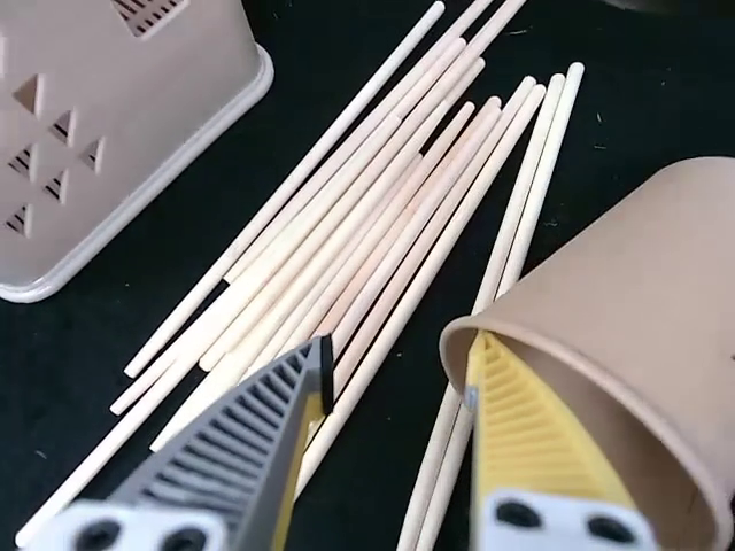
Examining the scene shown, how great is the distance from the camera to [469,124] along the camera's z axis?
0.666 feet

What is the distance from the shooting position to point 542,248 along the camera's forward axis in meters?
0.184

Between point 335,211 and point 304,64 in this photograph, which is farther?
point 304,64

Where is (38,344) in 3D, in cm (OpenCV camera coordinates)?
(-11.3, 2.7, 18.7)

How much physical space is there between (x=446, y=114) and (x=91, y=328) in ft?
0.509

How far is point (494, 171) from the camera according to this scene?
194 mm

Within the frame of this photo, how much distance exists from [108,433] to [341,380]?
3.11 inches

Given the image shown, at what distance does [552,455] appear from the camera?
88 millimetres

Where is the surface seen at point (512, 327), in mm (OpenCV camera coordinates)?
(35, 13, 117)

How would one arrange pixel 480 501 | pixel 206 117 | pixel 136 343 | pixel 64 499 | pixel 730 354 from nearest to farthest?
pixel 480 501 → pixel 730 354 → pixel 64 499 → pixel 136 343 → pixel 206 117

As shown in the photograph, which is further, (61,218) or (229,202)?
(229,202)

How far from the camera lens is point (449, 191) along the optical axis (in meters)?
0.192

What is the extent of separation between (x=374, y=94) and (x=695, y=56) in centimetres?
12.7

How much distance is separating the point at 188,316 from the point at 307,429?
0.090 meters

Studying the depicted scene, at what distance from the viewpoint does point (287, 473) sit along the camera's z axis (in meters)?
0.095

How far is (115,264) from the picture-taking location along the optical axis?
19.6cm

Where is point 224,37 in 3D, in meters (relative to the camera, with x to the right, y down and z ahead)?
(-0.047, -0.083, 0.187)

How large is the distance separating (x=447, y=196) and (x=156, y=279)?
0.111 metres

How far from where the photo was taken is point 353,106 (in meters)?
0.208

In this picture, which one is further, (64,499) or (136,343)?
(136,343)

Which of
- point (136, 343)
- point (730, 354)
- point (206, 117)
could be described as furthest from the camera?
point (206, 117)

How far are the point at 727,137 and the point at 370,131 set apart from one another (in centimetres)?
13.2

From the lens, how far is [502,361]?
11.9 centimetres
